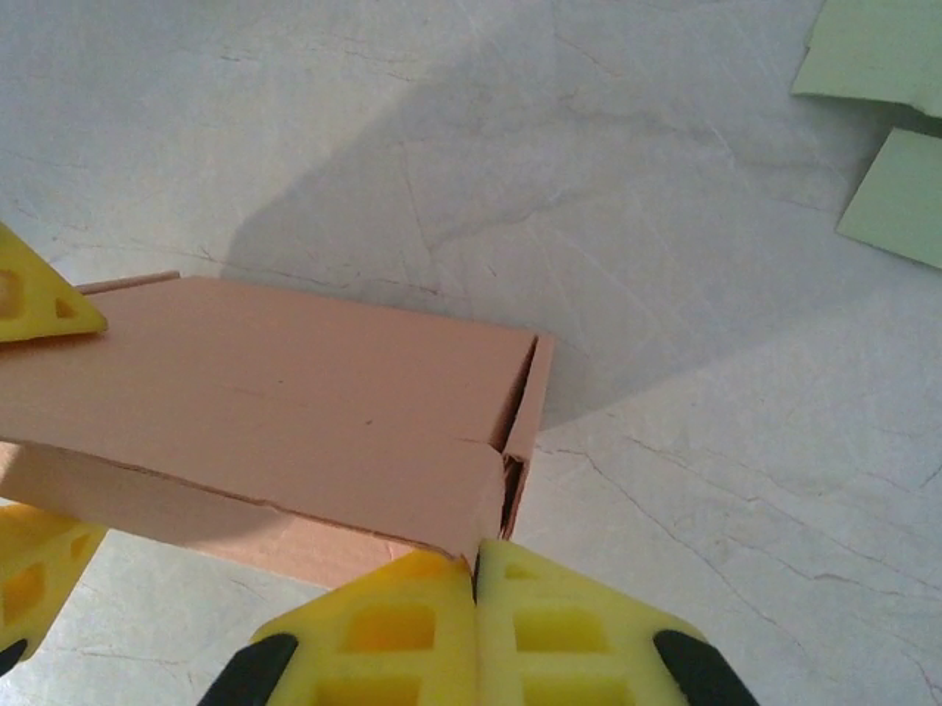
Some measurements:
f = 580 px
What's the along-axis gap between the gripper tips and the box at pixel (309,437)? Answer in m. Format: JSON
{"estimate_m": 0.014}
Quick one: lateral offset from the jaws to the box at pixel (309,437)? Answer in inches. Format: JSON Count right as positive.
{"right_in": -1.1}
